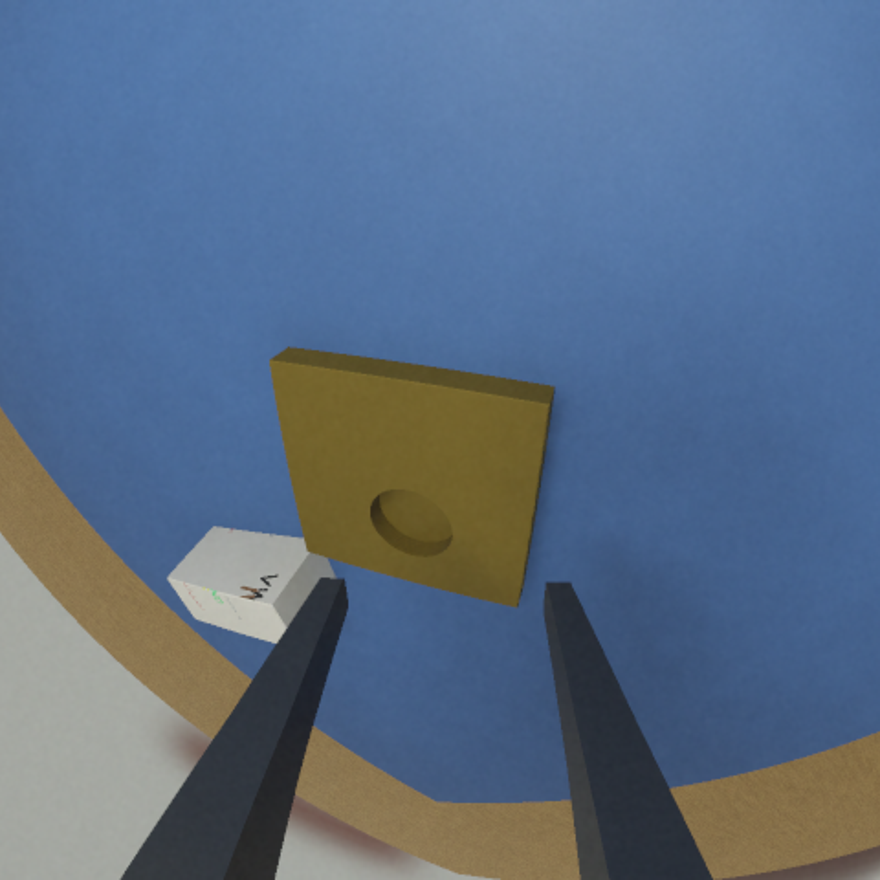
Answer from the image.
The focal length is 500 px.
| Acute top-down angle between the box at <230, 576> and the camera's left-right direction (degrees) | 12 |
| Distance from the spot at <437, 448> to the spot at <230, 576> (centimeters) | 15.3 |
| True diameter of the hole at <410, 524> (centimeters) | 3.9 |
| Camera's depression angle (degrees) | 52 |
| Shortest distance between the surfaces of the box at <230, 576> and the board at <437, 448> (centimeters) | 0.5 |
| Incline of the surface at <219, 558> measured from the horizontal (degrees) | 90 |
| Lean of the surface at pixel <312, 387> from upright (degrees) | 90 |
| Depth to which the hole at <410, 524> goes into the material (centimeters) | 1.0 |
